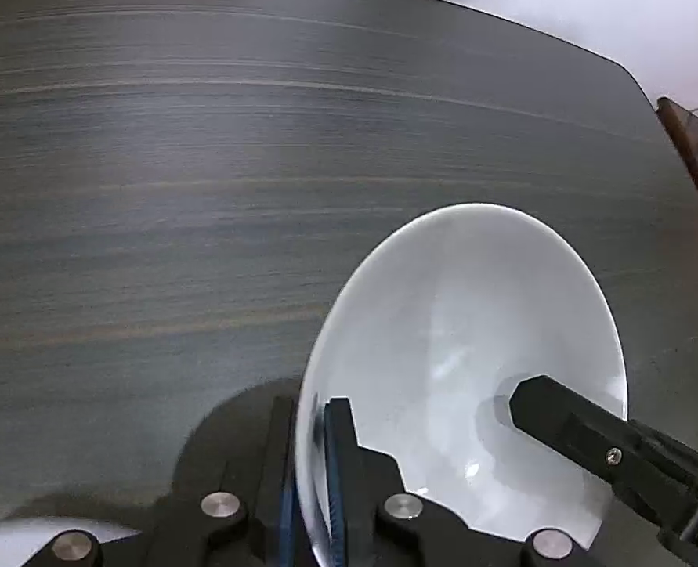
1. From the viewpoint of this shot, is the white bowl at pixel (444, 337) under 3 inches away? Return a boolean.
false
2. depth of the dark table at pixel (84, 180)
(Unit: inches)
8.5 inches
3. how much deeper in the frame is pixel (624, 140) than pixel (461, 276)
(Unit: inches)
12.8 inches
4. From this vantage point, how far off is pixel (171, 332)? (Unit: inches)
8.1 inches
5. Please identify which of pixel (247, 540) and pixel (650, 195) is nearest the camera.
pixel (247, 540)
